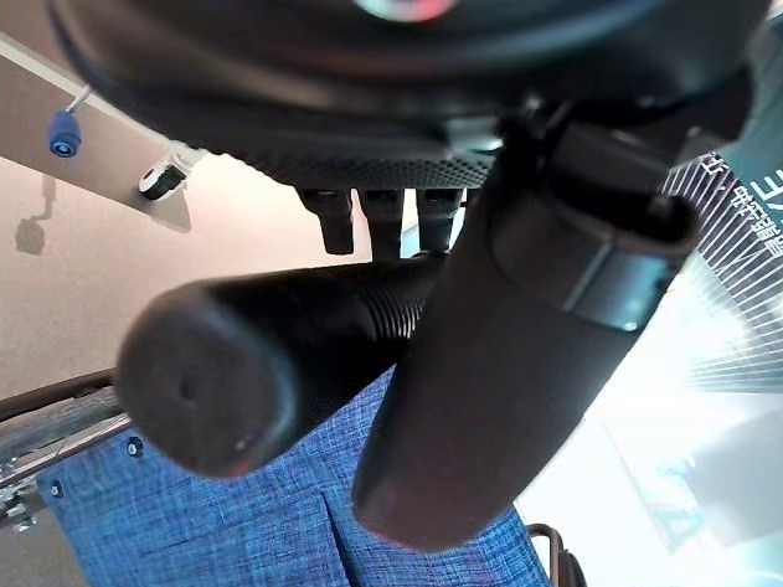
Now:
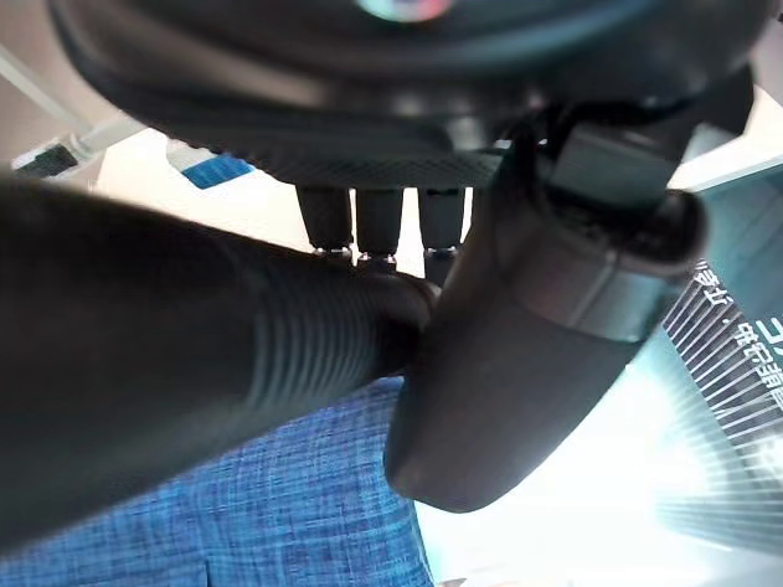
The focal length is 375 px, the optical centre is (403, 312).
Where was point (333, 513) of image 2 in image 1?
hidden
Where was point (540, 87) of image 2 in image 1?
on the gripper
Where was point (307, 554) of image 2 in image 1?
hidden
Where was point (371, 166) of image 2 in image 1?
on the gripper
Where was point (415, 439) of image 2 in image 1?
on the gripper
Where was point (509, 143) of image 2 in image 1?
on the gripper
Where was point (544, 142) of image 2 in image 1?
on the gripper
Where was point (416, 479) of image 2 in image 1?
on the gripper
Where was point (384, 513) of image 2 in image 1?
hidden
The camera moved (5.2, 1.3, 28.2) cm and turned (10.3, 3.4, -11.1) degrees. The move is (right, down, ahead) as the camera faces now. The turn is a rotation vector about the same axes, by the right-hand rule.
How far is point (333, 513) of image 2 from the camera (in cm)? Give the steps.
In image 1: hidden, so can't triangulate
Depth ≈ 13.7 cm
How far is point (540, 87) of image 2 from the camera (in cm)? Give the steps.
In image 1: it moves with the camera, so can't triangulate
Depth ≈ 4.5 cm
